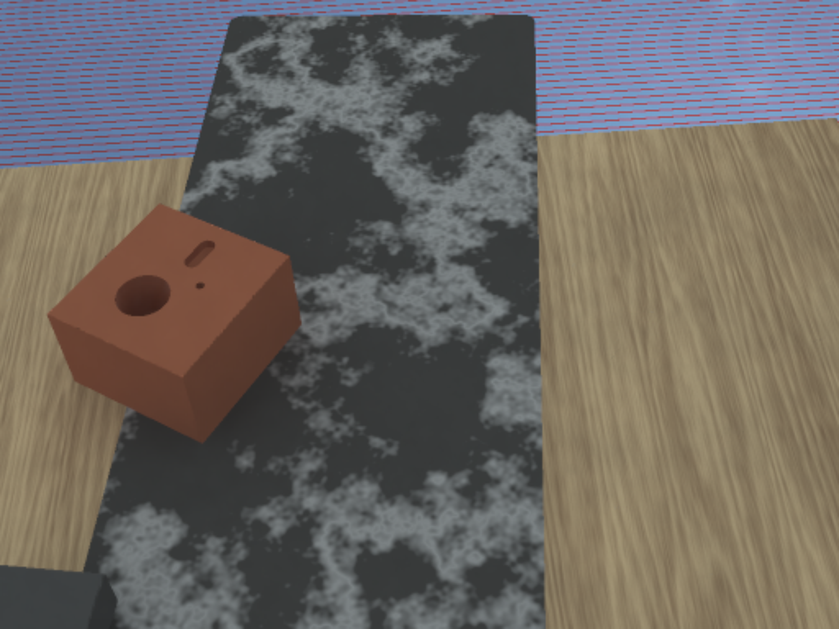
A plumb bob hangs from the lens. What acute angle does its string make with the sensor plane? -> 49 deg.
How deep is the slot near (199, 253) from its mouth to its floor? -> 0.006 m.
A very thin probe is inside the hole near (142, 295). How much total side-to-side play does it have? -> 0.033 m.
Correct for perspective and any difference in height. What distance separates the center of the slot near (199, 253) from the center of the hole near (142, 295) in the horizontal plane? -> 0.045 m.
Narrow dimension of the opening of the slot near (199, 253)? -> 0.010 m.
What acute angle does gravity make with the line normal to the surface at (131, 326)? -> 0 deg.
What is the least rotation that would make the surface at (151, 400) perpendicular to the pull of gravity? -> 90 deg.
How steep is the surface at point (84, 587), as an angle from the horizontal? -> 0 deg.
